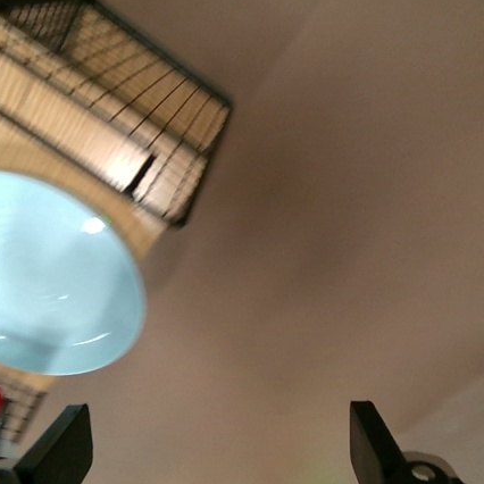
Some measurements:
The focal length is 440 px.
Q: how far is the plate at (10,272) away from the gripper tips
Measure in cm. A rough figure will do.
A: 25
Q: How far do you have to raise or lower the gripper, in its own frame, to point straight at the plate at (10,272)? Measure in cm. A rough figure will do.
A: up 2
